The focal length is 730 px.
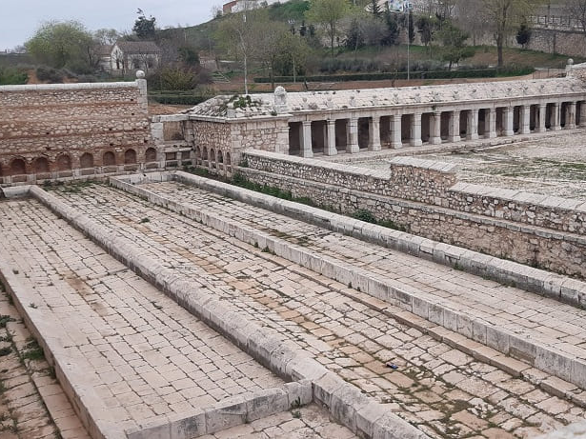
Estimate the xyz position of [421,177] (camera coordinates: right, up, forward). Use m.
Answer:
(2.49, 0.81, 14.00)

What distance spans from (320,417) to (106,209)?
12364mm

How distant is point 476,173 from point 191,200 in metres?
7.77

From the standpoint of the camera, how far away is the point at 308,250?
42.4 feet

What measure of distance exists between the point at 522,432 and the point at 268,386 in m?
2.78

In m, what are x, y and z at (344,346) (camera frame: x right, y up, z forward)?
(0.62, -1.53, 8.82)

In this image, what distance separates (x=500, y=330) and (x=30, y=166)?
699 inches

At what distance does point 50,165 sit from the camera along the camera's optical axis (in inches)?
895

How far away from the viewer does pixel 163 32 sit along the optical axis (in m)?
75.2

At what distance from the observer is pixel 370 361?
8.33m

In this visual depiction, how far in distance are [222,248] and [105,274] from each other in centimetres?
223

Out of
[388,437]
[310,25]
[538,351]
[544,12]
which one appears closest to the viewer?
[388,437]

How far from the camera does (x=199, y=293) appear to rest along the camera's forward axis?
10497 millimetres

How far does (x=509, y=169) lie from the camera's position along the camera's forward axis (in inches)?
808

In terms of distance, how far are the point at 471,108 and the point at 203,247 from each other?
16.7 meters

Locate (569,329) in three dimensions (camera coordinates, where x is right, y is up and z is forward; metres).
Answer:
(3.33, -1.34, 8.55)

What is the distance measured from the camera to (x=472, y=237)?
1275cm

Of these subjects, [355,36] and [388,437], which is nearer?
[388,437]

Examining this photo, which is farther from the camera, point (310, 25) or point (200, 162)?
point (310, 25)

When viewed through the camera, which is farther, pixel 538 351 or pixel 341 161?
pixel 341 161

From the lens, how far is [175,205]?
57.5ft

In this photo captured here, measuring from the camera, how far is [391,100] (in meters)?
25.7

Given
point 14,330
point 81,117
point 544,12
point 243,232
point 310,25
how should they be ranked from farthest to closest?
1. point 310,25
2. point 544,12
3. point 81,117
4. point 243,232
5. point 14,330
